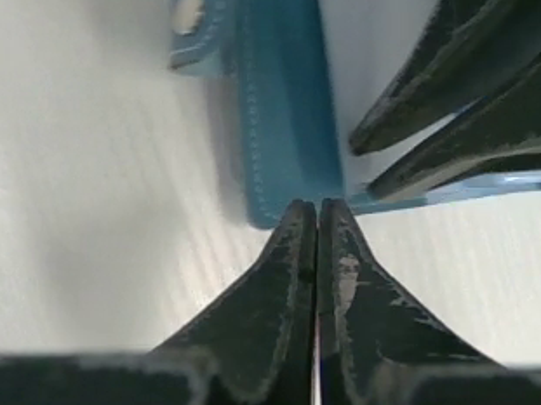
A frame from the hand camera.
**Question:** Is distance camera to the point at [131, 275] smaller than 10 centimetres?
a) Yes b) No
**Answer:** b

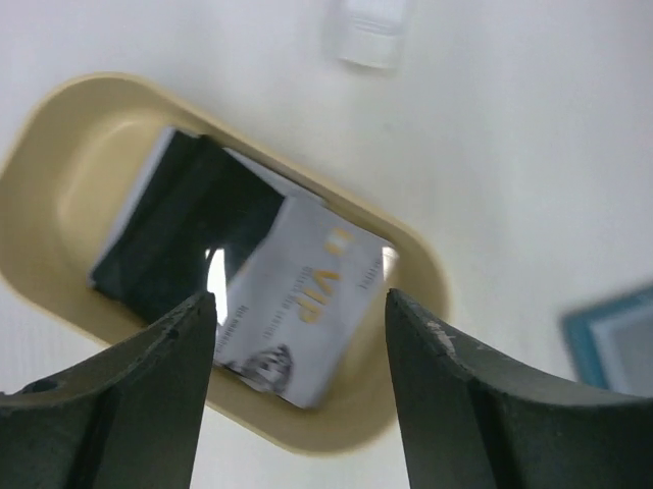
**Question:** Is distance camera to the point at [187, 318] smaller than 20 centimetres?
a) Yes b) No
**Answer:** a

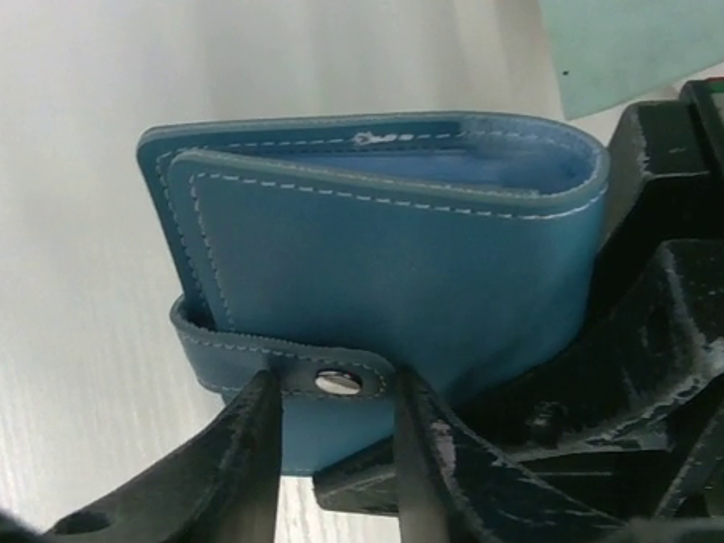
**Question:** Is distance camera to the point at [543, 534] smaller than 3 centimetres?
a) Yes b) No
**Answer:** b

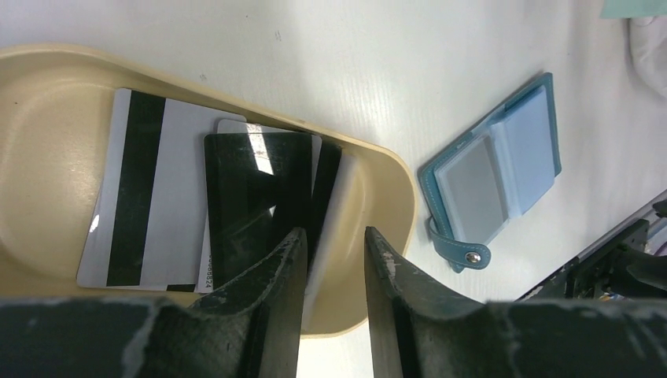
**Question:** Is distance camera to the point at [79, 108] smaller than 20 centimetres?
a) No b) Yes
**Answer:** b

